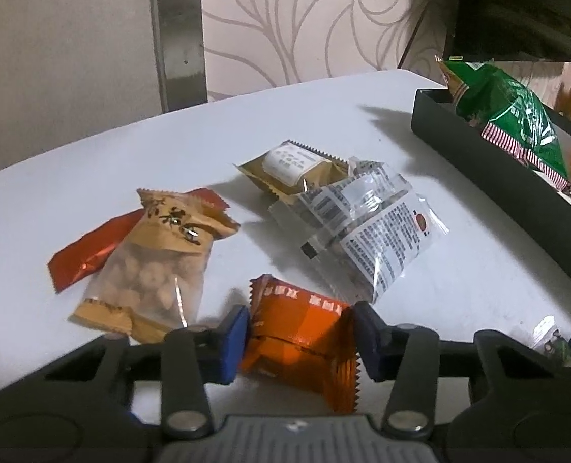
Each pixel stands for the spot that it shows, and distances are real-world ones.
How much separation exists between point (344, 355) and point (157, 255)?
0.307 ft

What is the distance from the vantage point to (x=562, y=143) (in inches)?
12.53

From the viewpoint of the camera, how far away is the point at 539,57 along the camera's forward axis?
2.497ft

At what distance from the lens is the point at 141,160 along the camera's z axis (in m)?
0.292

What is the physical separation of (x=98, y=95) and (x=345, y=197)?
336 mm

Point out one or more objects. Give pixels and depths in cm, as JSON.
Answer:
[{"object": "orange packet", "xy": [300, 340], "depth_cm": 13.6}]

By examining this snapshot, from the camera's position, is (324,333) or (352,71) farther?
(352,71)

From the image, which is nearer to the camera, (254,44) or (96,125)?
(96,125)

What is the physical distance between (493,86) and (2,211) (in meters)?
0.415

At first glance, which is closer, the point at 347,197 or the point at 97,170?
the point at 347,197

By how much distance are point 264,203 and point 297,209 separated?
5.1cm

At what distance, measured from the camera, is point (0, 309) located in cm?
17.2

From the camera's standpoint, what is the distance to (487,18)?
575 mm

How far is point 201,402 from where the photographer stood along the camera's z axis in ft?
0.225

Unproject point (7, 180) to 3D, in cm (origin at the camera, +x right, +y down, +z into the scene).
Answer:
(-25.3, -4.4, 27.4)

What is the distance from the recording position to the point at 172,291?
6.46 inches

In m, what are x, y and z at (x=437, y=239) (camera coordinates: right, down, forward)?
(0.092, 0.005, 0.218)

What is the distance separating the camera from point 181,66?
40.1cm
